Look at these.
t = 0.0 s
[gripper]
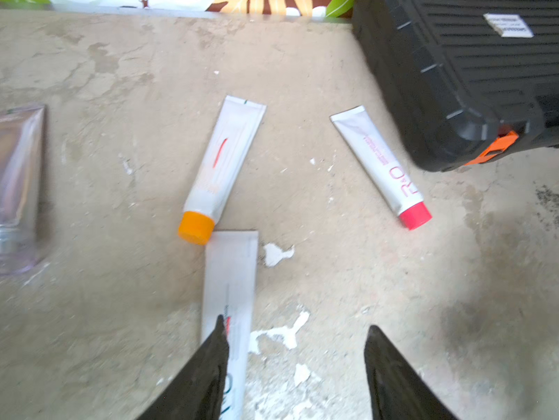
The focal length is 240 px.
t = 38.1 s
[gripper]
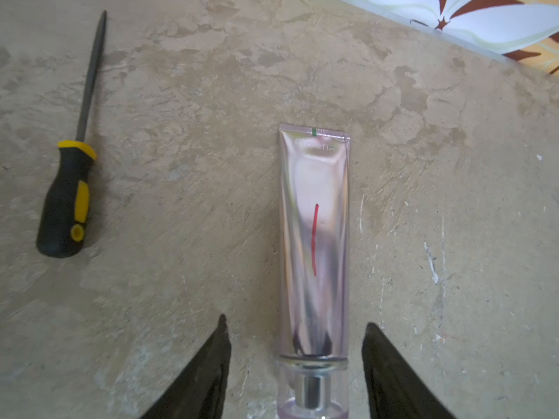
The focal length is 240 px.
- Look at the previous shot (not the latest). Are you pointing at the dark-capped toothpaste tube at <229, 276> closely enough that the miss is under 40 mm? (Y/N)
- N
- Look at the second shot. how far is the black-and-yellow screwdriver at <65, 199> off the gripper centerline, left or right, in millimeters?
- left 125 mm
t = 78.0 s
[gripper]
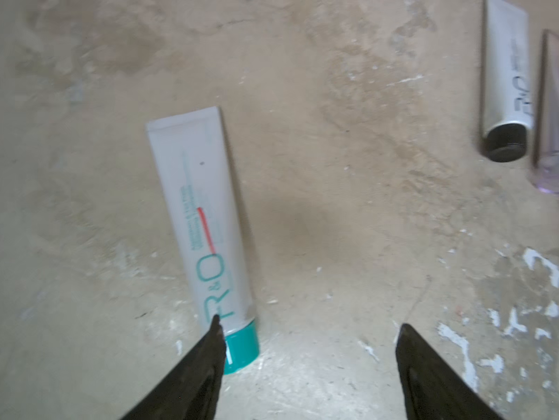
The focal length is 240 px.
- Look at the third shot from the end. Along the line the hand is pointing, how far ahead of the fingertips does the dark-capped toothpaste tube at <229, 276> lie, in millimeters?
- about 97 mm
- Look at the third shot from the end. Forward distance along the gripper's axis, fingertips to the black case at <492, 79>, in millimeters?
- about 234 mm
